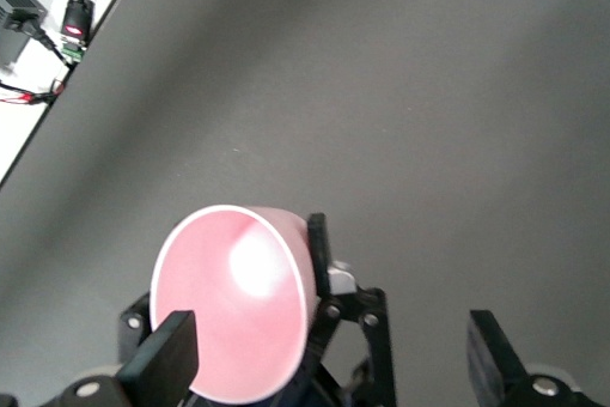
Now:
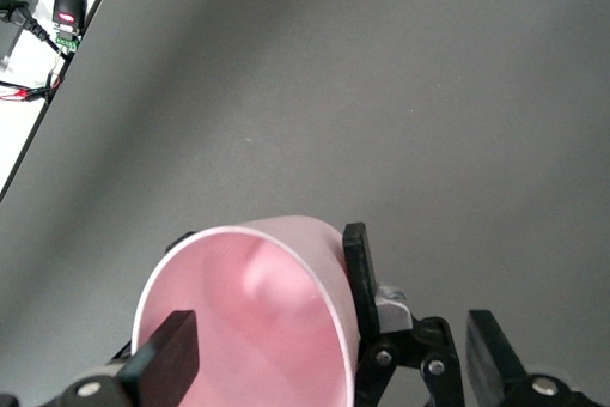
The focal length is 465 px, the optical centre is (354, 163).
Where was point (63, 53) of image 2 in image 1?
[68, 62]
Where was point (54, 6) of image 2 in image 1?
[63, 20]
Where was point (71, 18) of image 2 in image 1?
[78, 31]
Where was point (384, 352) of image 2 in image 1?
[333, 307]
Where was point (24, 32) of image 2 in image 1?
[32, 41]
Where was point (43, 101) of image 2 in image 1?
[45, 105]
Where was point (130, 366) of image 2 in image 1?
on the gripper
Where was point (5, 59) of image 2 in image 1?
[11, 64]
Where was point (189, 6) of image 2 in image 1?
[188, 27]
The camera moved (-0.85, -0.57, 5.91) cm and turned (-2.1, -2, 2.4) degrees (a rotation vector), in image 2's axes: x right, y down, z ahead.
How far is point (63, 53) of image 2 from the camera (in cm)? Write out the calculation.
In image 1: (68, 62)
Lens distortion: small
Corrected for the turn = (68, 62) rotated by (2.1, 2, -2.4) degrees = (83, 58)
Parallax in x = 83 - 63 = 20 px
Pixels from centre = 83 - 354 = -271 px
Depth = (focal length × move right - pixels from centre × move ahead) / parallax = (465 × (-0.85) - (-271) × 5.91) / 20 = (-395.25 - (-1601.61)) / 20 = 1206.36 / 20 = 60.3 cm
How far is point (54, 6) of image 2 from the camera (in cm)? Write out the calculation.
In image 1: (63, 20)
Lens distortion: small
Corrected for the turn = (63, 20) rotated by (2.1, 2, -2.4) degrees = (76, 16)
Parallax in x = 76 - 54 = 22 px
Pixels from centre = 76 - 354 = -278 px
Depth = (focal length × move right - pixels from centre × move ahead) / parallax = (465 × (-0.85) - (-278) × 5.91) / 22 = (-395.25 - (-1642.98)) / 22 = 1247.73 / 22 = 56.7 cm
